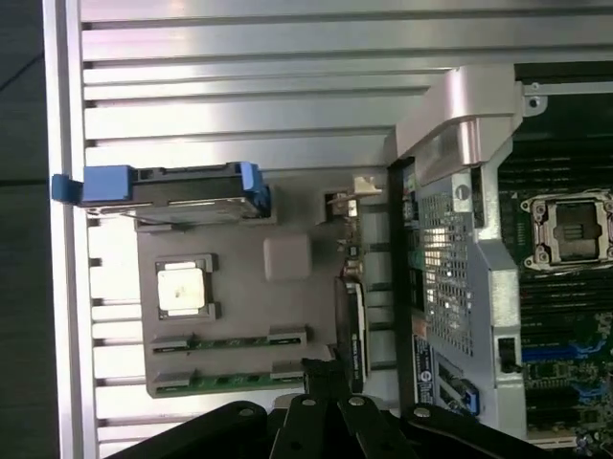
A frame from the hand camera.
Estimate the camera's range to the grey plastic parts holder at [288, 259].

10.6 inches

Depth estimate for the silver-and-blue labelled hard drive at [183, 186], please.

8.8 inches

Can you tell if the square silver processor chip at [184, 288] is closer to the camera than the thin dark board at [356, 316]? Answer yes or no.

No

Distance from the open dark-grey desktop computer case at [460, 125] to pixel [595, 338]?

11.5 inches

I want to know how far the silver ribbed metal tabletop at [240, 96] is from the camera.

15.1 inches

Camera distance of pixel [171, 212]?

10.1 inches

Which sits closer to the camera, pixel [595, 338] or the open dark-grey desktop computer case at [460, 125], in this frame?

The open dark-grey desktop computer case at [460, 125]

